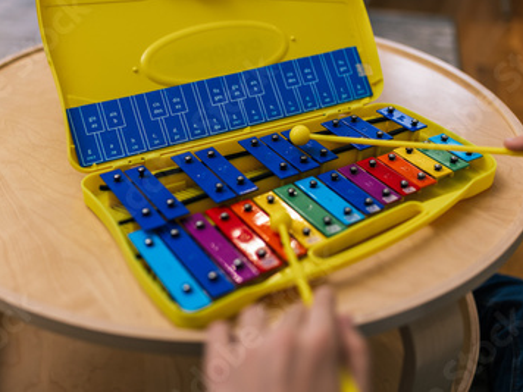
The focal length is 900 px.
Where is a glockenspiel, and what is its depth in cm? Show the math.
Position in the image: (231, 124)
Endpoints: (37, 0), (416, 229)
Span in pixels = √((416 − 37)² + (229 − 0)²) = 443 px
Physical span ≈ 45.7 cm
Depth = focal length × physical span ÷ span in pixels = 900 × 45.7 ÷ 443 = 92.8 cm
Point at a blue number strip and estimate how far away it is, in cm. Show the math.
Position in the image: (215, 106)
Endpoints: (74, 138), (362, 71)
Span in pixels = √((362 − 74)² + (138 − 71)²) = 296 px
Physical span ≈ 31.6 cm
Depth = focal length × physical span ÷ span in pixels = 900 × 31.6 ÷ 296 = 96.1 cm
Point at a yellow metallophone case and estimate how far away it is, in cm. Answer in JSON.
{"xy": [209, 43], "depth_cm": 97.9}
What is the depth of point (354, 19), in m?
1.04
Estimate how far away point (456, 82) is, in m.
1.13
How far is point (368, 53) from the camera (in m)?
1.03
